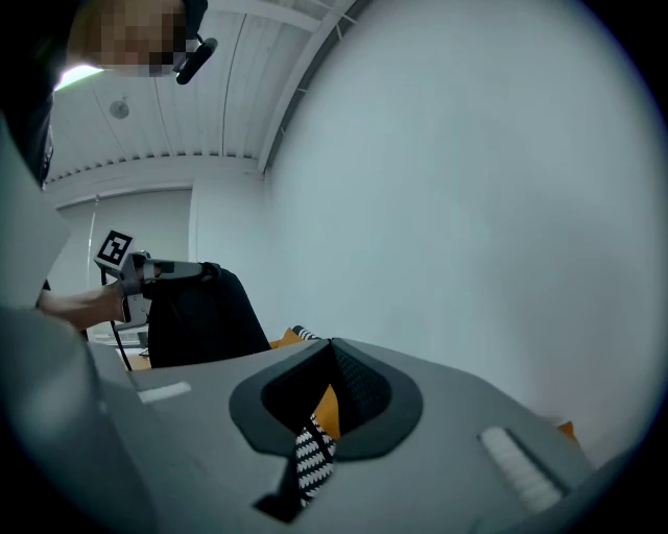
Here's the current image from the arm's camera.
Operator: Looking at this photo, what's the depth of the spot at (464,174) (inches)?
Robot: The spot at (464,174) sits about 11.8 in away.
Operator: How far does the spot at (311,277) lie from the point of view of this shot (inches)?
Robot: It's about 40.4 in away.
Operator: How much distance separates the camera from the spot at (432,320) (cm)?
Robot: Depth: 40.3 cm.
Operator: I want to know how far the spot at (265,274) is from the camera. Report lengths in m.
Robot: The camera is 1.851 m from the spot at (265,274).
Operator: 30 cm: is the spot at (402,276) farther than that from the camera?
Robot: yes
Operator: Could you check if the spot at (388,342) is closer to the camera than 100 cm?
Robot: yes
